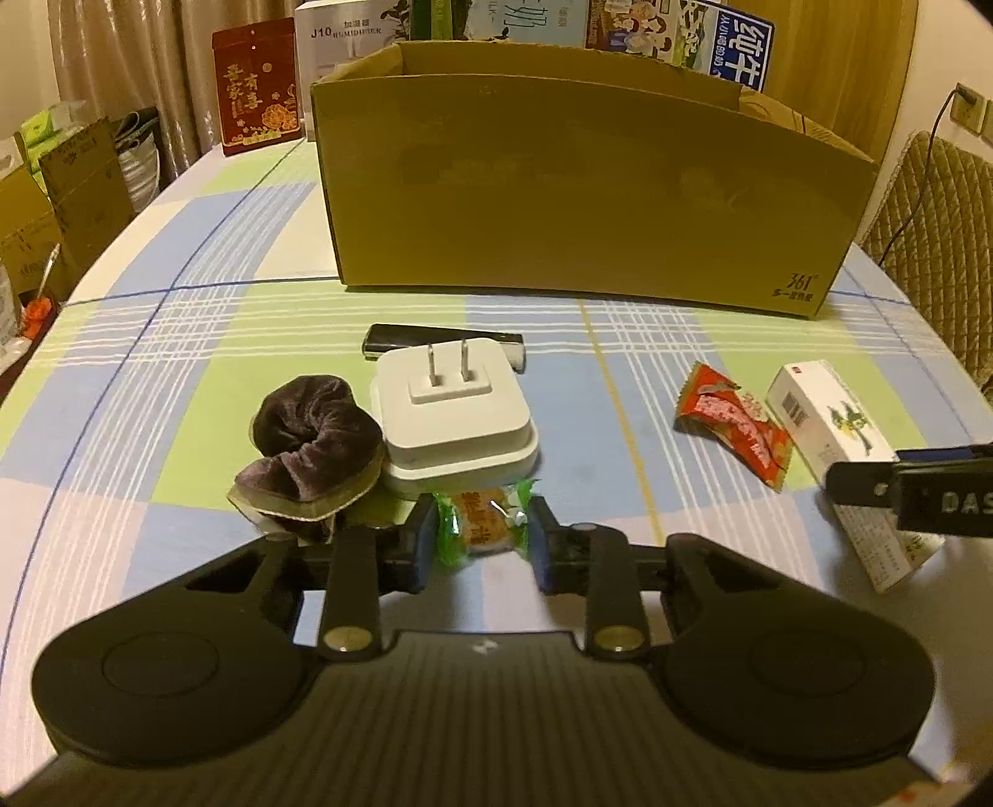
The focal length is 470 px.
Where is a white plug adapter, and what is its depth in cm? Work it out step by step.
Pixel: (457, 416)
Opposite edges: (382, 429), (528, 406)
Size in pixels = sqrt((528 - 382)^2 + (429 - 406)^2) = 148 px
Physical size ≈ 5.6 cm
Depth = focal length * physical size / size in pixels = 470 * 5.6 / 148 = 17.8 cm
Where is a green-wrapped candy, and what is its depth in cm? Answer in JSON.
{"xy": [483, 522], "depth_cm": 15.6}
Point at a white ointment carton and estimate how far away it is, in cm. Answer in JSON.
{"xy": [832, 429], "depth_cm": 17.3}
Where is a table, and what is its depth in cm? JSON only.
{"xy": [205, 348], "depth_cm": 23.8}
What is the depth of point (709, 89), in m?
0.331
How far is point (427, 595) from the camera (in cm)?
15.4
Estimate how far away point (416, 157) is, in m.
0.213
